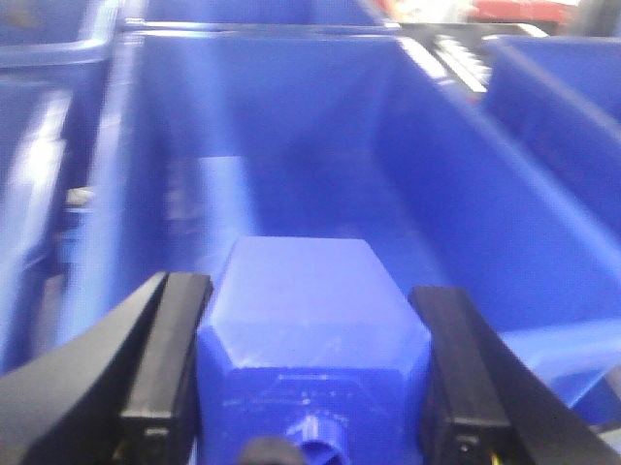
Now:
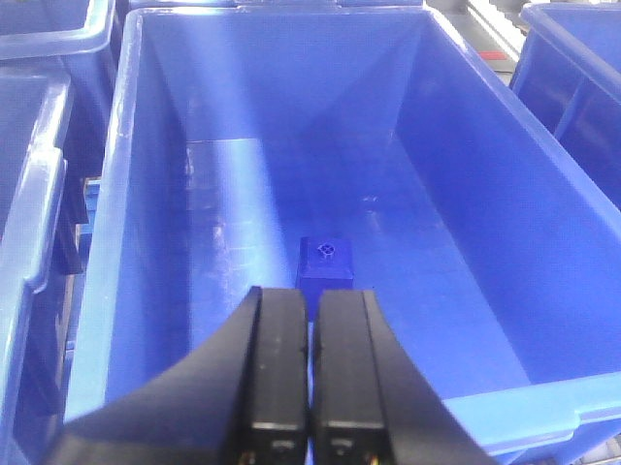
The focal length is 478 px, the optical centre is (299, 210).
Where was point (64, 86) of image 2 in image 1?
[62, 92]
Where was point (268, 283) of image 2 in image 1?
[250, 285]
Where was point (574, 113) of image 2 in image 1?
[533, 132]
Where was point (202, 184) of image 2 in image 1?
[187, 196]
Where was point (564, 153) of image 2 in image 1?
[521, 157]
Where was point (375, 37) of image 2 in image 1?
[351, 62]
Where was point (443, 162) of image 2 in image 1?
[415, 175]
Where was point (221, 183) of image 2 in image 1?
[206, 195]
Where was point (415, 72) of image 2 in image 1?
[389, 95]
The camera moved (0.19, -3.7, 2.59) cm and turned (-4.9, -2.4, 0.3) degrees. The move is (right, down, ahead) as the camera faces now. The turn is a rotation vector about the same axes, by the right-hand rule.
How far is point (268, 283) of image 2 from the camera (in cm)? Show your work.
Match in image 1: (250, 285)
Lens distortion: small
Corrected for the turn = (250, 285) rotated by (4.9, 2.4, -0.3) degrees = (271, 244)
Shift in y = 244 − 283 = -39 px
Pixels from centre = 244 − 210 = 34 px
Depth = (focal length × move down − pixels from centre × move ahead) / shift = (478 × (-3.7) − 34 × 2.59) / (-39) = (-1768.6 − 88.06) / (-39) = -1856.66 / (-39) = 47.6 cm
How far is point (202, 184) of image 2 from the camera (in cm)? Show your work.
Match in image 1: (187, 196)
Lens distortion: small
Corrected for the turn = (187, 196) rotated by (4.9, 2.4, -0.3) degrees = (207, 156)
Shift in y = 156 − 184 = -28 px
Pixels from centre = 156 − 210 = -54 px
Depth = (focal length × move down − pixels from centre × move ahead) / shift = (478 × (-3.7) − (-54) × 2.59) / (-28) = (-1768.6 − (-139.86)) / (-28) = -1628.74 / (-28) = 58.2 cm
